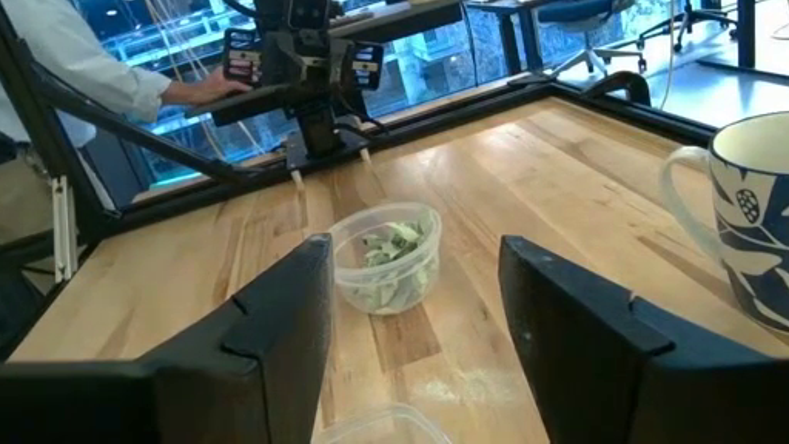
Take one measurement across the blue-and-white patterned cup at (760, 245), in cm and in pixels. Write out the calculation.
True size ≈ 12.1 cm
Opposite edges: (760, 116), (760, 322)
Size in pixels = 322 − 116 = 206 px
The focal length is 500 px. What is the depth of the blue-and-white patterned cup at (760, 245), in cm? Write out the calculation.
Depth = focal length × true size / size in pixels = 500 × 12.1 / 206 = 29.4 cm
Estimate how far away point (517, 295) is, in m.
0.10
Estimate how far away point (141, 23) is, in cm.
336.3
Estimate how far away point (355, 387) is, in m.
0.33
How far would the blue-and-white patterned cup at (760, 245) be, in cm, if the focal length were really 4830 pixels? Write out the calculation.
Depth = focal length × true size / size in pixels = 4830 × 12.1 / 206 = 283.7 cm
